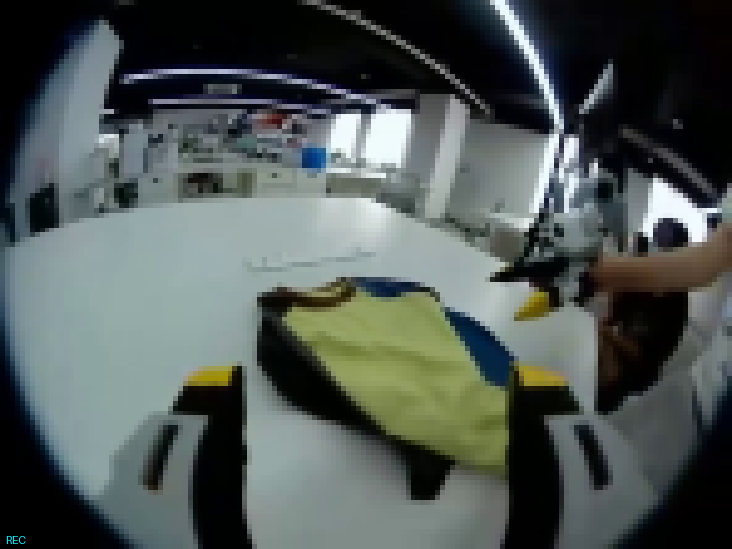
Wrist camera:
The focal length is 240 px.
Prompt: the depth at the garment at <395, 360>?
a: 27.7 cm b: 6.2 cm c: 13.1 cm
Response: a: 27.7 cm

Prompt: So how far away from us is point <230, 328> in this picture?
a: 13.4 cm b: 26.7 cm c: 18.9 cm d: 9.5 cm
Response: b: 26.7 cm

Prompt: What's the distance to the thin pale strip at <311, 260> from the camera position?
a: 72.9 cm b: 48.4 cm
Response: b: 48.4 cm

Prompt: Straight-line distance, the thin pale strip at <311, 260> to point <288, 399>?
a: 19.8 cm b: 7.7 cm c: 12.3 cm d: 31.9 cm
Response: d: 31.9 cm

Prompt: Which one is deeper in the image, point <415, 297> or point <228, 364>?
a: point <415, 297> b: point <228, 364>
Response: a: point <415, 297>

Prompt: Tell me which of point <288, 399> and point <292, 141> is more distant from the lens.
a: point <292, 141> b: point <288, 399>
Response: a: point <292, 141>

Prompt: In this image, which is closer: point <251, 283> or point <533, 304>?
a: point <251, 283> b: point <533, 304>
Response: b: point <533, 304>

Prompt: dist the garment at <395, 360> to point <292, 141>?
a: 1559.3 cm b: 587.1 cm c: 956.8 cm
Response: b: 587.1 cm

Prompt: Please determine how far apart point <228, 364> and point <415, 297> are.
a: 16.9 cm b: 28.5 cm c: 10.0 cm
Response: b: 28.5 cm

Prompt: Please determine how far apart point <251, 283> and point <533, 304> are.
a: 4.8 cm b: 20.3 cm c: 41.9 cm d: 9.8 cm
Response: c: 41.9 cm

